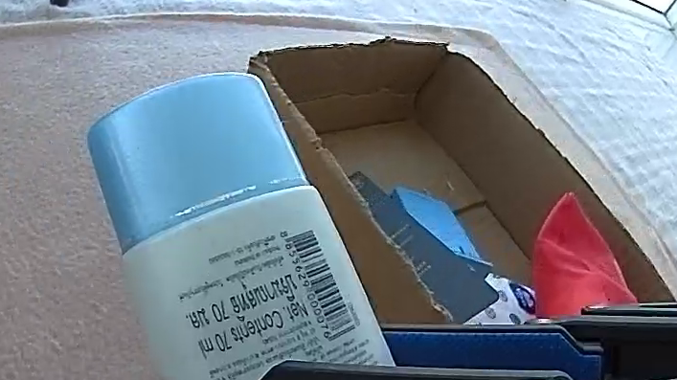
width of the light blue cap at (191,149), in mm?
37 mm
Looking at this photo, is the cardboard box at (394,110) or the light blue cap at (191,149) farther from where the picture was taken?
The cardboard box is the more distant one.
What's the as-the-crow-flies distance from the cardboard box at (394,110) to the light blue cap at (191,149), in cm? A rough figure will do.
30 cm
